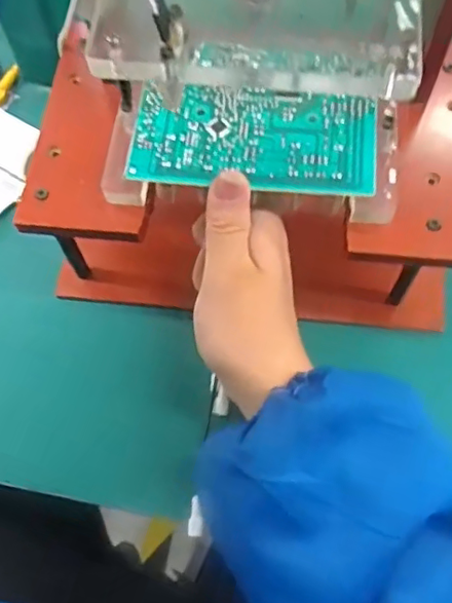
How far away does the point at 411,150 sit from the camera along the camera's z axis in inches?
13.39

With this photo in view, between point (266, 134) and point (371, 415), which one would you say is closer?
point (371, 415)

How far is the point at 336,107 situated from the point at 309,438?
0.18 m

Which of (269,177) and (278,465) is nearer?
(278,465)

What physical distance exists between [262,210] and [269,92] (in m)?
0.06

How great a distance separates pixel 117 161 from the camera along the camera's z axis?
0.32m

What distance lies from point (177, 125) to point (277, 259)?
90 millimetres

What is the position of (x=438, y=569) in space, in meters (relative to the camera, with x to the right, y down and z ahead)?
(0.100, 0.126, 0.277)

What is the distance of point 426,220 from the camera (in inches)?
12.55

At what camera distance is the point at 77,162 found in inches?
13.70

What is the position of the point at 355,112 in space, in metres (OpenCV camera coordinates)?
(0.069, -0.101, 0.325)

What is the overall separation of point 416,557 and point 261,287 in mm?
149

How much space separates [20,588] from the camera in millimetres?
483

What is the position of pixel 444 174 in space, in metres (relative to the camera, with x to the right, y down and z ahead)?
(0.120, -0.070, 0.332)

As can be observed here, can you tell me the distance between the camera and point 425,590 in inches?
10.71

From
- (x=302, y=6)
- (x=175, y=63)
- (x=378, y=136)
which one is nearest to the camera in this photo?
(x=175, y=63)

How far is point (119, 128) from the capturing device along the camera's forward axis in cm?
33.1

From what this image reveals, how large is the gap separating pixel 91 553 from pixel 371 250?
357 mm

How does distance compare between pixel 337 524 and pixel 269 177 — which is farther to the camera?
pixel 269 177

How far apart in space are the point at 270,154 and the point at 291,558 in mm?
199

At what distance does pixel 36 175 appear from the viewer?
0.35m

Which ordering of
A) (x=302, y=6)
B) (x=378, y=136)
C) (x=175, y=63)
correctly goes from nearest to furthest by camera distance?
(x=175, y=63) < (x=302, y=6) < (x=378, y=136)

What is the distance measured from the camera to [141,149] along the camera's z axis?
0.32m
